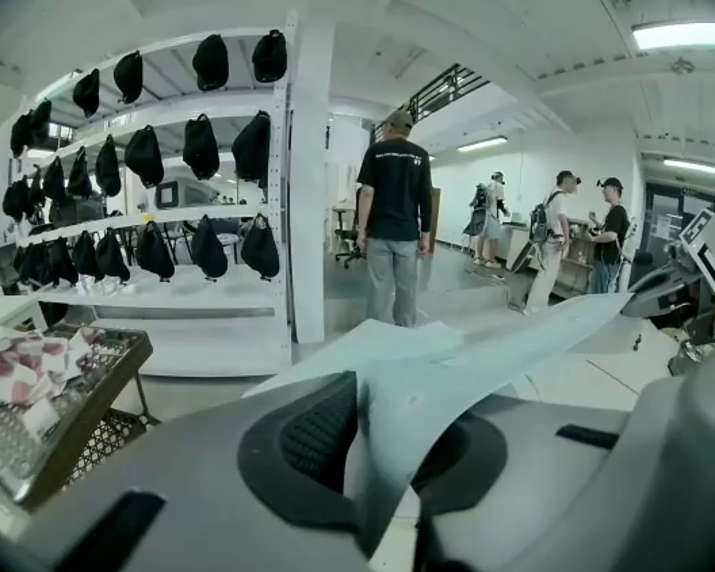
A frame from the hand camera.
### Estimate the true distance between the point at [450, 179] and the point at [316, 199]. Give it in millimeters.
4562 millimeters

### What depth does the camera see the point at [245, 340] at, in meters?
1.265 meters

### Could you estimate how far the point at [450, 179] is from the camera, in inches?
173.4 inches

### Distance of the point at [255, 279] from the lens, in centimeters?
107.1 centimeters

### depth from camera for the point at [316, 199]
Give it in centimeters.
123.5 centimeters

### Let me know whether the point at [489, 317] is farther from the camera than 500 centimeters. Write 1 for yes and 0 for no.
0

